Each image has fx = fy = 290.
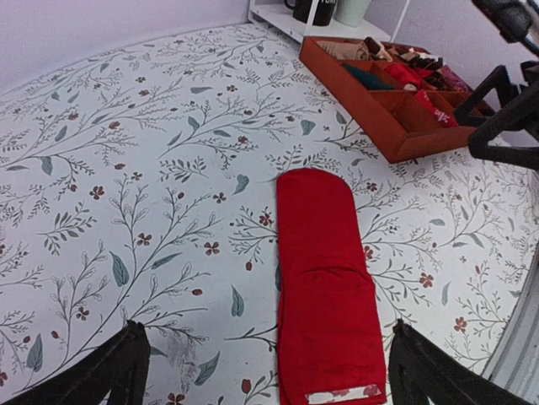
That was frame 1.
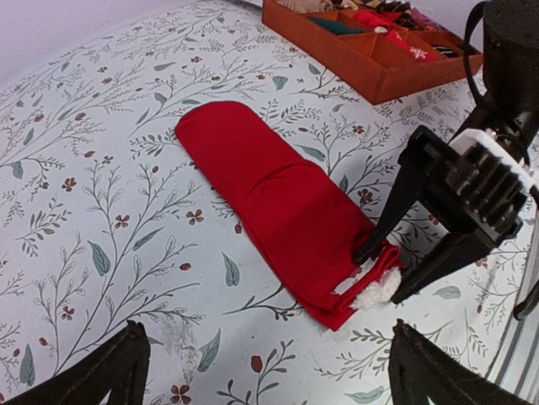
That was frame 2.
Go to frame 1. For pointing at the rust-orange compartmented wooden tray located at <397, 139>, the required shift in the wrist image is up.
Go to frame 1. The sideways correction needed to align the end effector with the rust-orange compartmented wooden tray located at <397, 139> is 160 mm to the right.
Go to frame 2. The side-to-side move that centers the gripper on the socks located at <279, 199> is 9 mm to the right.
